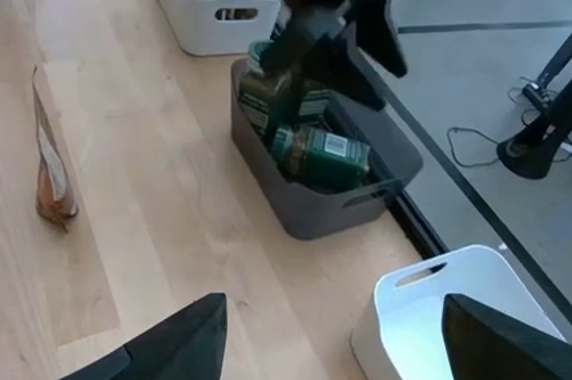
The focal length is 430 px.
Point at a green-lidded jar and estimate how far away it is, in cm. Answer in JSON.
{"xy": [319, 157], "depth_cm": 44.6}
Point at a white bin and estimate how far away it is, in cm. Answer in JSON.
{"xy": [209, 35], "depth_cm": 54.4}
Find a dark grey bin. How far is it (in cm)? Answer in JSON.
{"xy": [315, 214], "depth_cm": 40.3}
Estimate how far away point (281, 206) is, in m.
0.42
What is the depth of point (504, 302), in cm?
36.7
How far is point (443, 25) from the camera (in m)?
2.75
